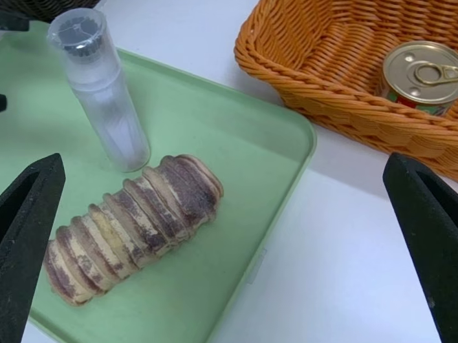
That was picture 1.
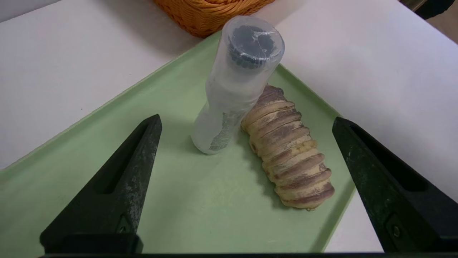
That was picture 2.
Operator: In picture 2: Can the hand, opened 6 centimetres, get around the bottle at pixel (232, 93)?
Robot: Yes.
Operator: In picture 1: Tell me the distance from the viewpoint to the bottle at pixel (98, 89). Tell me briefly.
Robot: The depth of the bottle at pixel (98, 89) is 28.9 centimetres.
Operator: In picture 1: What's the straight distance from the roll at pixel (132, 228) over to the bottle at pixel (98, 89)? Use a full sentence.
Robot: Taking depth into account, the roll at pixel (132, 228) and the bottle at pixel (98, 89) are 10.3 centimetres apart.
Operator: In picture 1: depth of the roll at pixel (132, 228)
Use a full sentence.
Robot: The distance from the camera to the roll at pixel (132, 228) is 31.3 centimetres.
